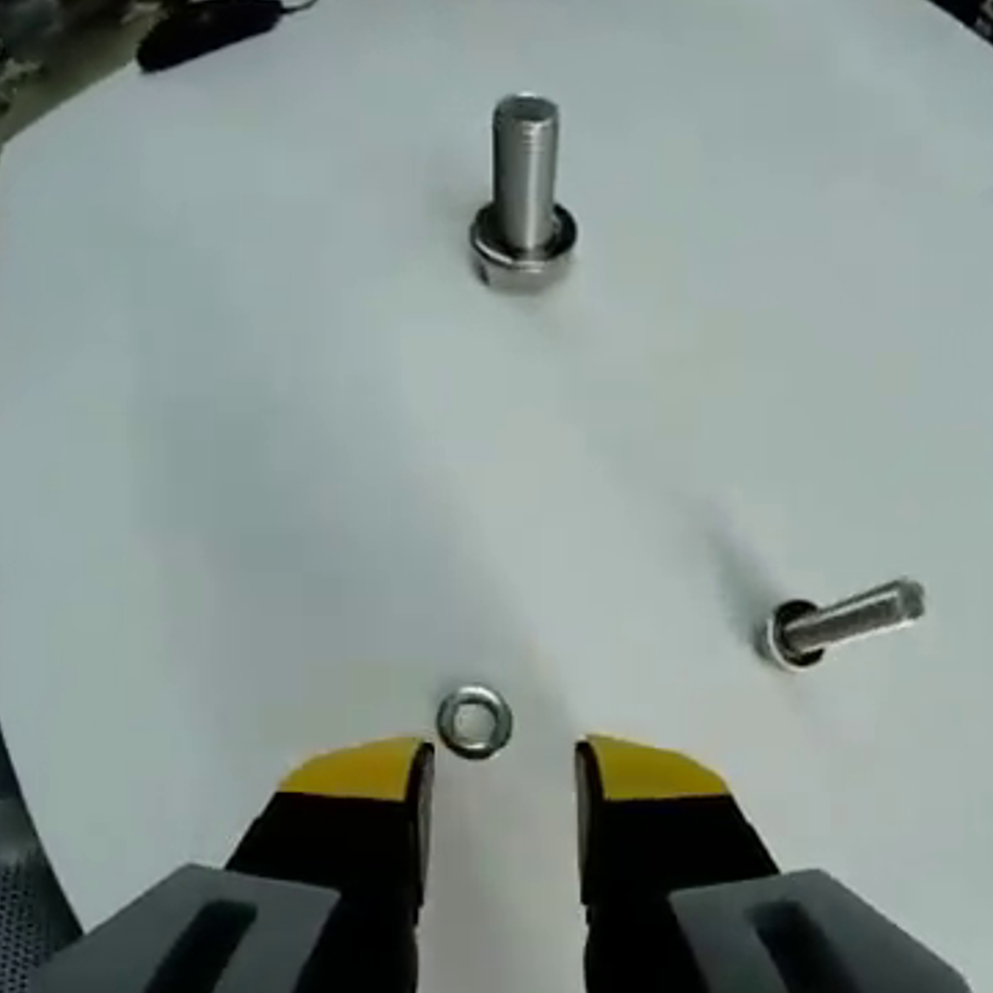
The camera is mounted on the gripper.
From the viewpoint of someone standing in front of the camera but facing toward the lens, on which side, left or right, does the thin threaded stud sit relative to the small metal washer near (474, 724)?
Answer: Left.
If a vertical crop line were drawn between the thin threaded stud and the small metal washer near (474, 724), which side, right or left, should you keep to retain the small metal washer near (474, 724)?
Answer: Left.
